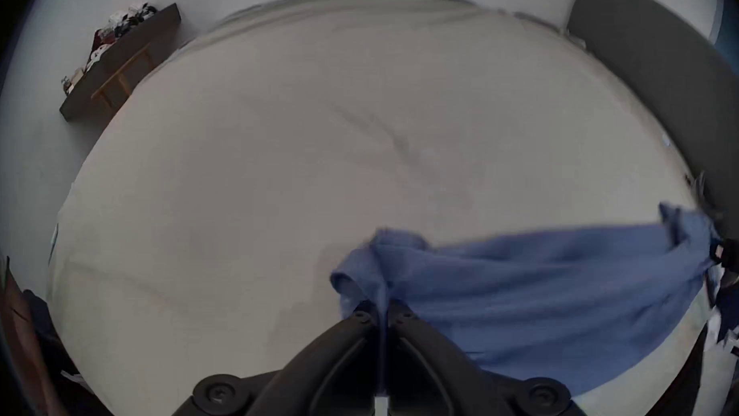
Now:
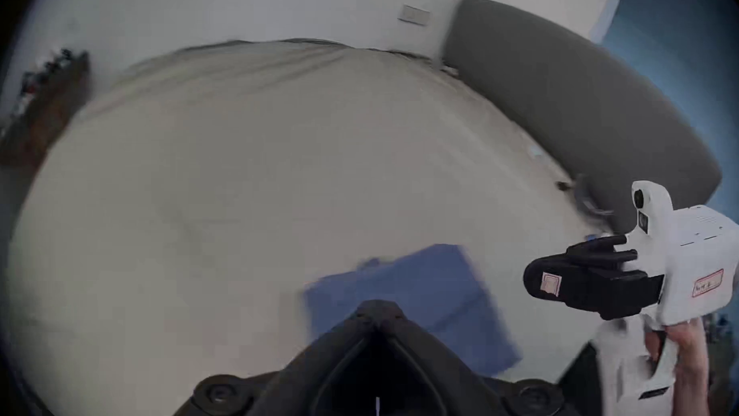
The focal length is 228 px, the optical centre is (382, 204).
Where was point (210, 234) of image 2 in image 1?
[444, 152]
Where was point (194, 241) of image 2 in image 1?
[420, 159]
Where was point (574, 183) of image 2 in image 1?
[696, 180]
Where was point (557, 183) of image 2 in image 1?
[684, 176]
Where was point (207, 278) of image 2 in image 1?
[455, 208]
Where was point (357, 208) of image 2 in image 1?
[583, 154]
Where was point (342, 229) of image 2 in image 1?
[580, 172]
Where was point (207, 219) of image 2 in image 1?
[431, 134]
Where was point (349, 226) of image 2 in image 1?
[584, 171]
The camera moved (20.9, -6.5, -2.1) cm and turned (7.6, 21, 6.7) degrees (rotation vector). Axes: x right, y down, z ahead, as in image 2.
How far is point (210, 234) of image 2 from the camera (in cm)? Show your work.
In image 1: (444, 152)
Lens distortion: too large to triangulate
Estimated depth ~ 25.7 cm
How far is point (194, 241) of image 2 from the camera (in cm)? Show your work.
In image 1: (420, 159)
Lens distortion: too large to triangulate
Estimated depth ~ 24.2 cm
